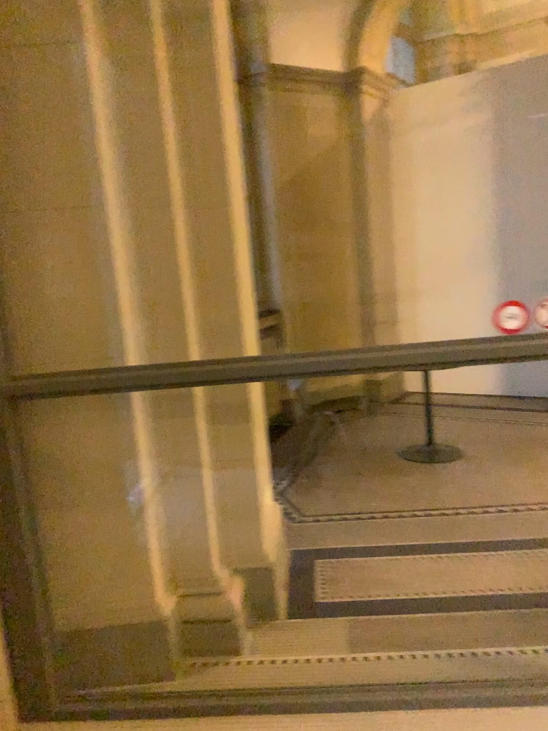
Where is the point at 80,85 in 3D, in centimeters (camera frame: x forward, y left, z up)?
(197, 63, 88)

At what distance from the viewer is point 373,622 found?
7.93ft

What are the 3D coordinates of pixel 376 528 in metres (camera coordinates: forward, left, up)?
(3.22, -0.55, -0.91)

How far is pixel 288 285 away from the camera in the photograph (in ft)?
5.97

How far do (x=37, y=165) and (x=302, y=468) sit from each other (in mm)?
2794

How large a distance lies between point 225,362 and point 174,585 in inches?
41.0

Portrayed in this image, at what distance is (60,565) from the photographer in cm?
217

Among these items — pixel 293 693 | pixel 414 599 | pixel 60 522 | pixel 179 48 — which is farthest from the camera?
pixel 414 599

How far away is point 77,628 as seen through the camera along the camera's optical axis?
219 centimetres

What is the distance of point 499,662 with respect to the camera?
2.10 m

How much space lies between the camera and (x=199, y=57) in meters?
2.29

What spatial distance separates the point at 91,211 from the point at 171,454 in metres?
0.93

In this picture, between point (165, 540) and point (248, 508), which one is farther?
point (248, 508)

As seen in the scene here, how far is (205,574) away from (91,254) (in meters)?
1.34

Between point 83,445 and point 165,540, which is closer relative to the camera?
point 83,445

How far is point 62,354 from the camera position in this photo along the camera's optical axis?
2057 mm

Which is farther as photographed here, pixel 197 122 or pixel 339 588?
pixel 339 588

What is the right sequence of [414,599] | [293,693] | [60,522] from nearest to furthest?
[293,693]
[60,522]
[414,599]

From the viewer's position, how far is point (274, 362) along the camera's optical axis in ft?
6.03

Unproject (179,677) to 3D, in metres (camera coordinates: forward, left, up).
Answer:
(2.13, 0.33, -1.12)

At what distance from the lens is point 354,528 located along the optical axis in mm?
3256

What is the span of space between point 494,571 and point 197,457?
4.70 ft

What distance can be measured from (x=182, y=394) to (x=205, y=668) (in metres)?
0.99
